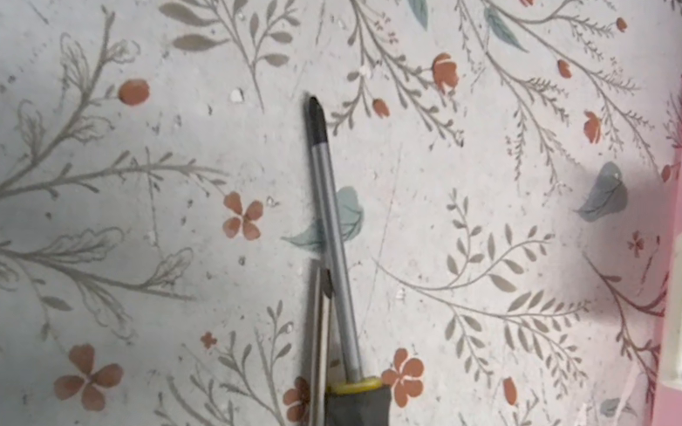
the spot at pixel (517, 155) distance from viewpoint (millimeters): 221
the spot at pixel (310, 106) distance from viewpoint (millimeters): 169
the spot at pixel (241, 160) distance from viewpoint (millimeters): 158
